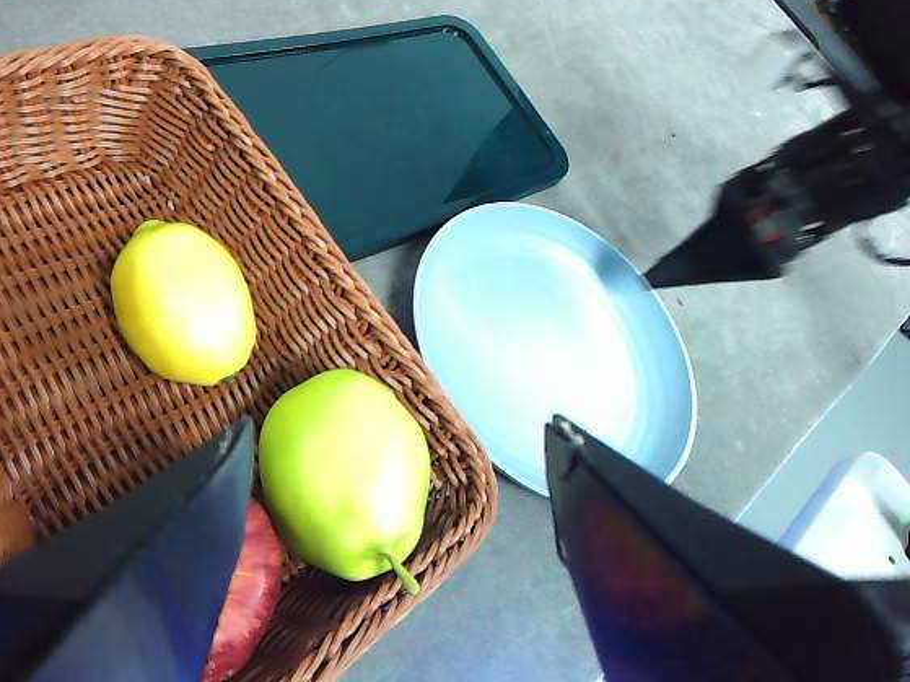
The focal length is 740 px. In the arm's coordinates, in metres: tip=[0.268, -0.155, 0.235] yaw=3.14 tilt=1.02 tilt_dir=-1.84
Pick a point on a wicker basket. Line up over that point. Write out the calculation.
Wicker basket: at (0, 145)
Spot straight below the gripper: (195, 646)
Gap right in the image ≈ -0.124 m
Gap up in the image ≈ 0.199 m
Image right, in the arm's axes = (cos(yaw), sin(yaw)) = (cos(3.14), sin(3.14)) = (-1.000, 0.002)
Image up, in the arm's axes = (-sin(yaw), cos(yaw)) = (-0.002, -1.000)
Move = gap right × image right + gap up × image up = -0.124 × (-1.000, 0.002) + 0.199 × (-0.002, -1.000) = (0.124, -0.199) m
New position = tip + move = (0.268, -0.155) + (0.124, -0.199) = (0.392, -0.354) m
Length of the move = √(0.124² + (-0.199)²) = 0.234 m
Lined up to begin with (within 0.02 m)? 0.234 ≥ 0.02, so no
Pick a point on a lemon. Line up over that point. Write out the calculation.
Lemon: at (181, 300)
Spot straight below the gripper: (195, 646)
Gap right in the image ≈ -0.034 m
Gap up in the image ≈ 0.117 m
Image right, in the arm's axes = (cos(yaw), sin(yaw)) = (cos(3.14), sin(3.14)) = (-1.000, 0.002)
Image up, in the arm's axes = (-sin(yaw), cos(yaw)) = (-0.002, -1.000)
Move = gap right × image right + gap up × image up = -0.034 × (-1.000, 0.002) + 0.117 × (-0.002, -1.000) = (0.034, -0.117) m
New position = tip + move = (0.268, -0.155) + (0.034, -0.117) = (0.302, -0.272) m
Length of the move = √(0.034² + (-0.117)²) = 0.122 m
Lined up to begin with (within 0.02 m)? 0.122 ≥ 0.02, so no
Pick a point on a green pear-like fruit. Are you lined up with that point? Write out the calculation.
Green pear-like fruit: at (344, 471)
Spot straight below the gripper: (195, 646)
Gap right in the image ≈ 0.034 m
Gap up in the image ≈ 0.049 m
Image right, in the arm's axes = (cos(yaw), sin(yaw)) = (cos(3.14), sin(3.14)) = (-1.000, 0.002)
Image up, in the arm's axes = (-sin(yaw), cos(yaw)) = (-0.002, -1.000)
Move = gap right × image right + gap up × image up = 0.034 × (-1.000, 0.002) + 0.049 × (-0.002, -1.000) = (-0.034, -0.049) m
New position = tip + move = (0.268, -0.155) + (-0.034, -0.049) = (0.234, -0.204) m
Length of the move = √((-0.034)² + (-0.049)²) = 0.060 m
Lined up (within 0.02 m)? 0.060 ≥ 0.02, so no
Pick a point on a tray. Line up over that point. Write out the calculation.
Tray: at (375, 121)
Spot straight below the gripper: (195, 646)
Gap right in the image ≈ 0.067 m
Gap up in the image ≈ 0.319 m
Image right, in the arm's axes = (cos(yaw), sin(yaw)) = (cos(3.14), sin(3.14)) = (-1.000, 0.002)
Image up, in the arm's axes = (-sin(yaw), cos(yaw)) = (-0.002, -1.000)
Move = gap right × image right + gap up × image up = 0.067 × (-1.000, 0.002) + 0.319 × (-0.002, -1.000) = (-0.068, -0.319) m
New position = tip + move = (0.268, -0.155) + (-0.068, -0.319) = (0.200, -0.474) m
Length of the move = √((-0.068)² + (-0.319)²) = 0.326 m
Lined up to begin with (within 0.02 m)? 0.326 ≥ 0.02, so no
